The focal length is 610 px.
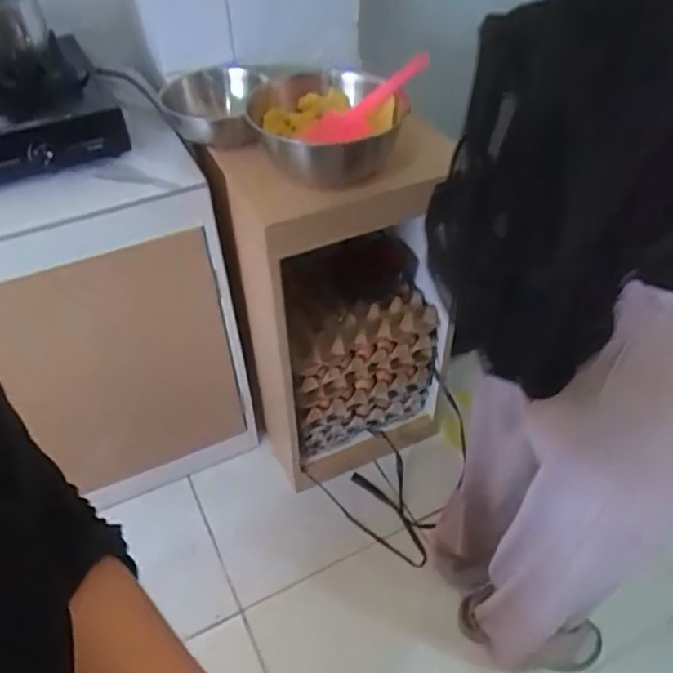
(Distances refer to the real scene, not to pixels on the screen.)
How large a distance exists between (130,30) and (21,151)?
389 mm

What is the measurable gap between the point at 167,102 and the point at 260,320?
40.3 centimetres

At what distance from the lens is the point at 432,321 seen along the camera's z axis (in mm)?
1199

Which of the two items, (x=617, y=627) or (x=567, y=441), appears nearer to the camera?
(x=567, y=441)

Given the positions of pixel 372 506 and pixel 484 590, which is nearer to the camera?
pixel 484 590

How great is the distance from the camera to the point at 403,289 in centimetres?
122.2

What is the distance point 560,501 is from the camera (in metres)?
0.691

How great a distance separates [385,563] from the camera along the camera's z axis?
1234 mm

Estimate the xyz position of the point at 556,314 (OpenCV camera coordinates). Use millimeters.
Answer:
(187, -19, 517)

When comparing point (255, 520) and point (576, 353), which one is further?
point (255, 520)

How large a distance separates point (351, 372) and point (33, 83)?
2.419 ft

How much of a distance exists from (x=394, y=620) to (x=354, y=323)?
1.881 ft

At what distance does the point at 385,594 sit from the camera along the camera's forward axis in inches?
47.11

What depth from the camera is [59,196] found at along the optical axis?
89.5 cm

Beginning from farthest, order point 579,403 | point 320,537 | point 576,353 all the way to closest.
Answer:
1. point 320,537
2. point 579,403
3. point 576,353

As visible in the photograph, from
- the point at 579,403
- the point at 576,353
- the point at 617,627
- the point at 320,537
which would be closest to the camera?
the point at 576,353

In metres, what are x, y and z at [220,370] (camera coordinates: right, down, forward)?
(-0.230, 0.068, 1.213)

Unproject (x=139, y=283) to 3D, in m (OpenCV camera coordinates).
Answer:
(-0.342, -0.091, 1.056)

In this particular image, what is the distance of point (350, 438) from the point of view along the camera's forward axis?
1.333 metres

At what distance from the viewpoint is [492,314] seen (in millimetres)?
552

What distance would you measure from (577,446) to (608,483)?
0.053m

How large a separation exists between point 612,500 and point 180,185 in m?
0.717

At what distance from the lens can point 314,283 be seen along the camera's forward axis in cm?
123.5
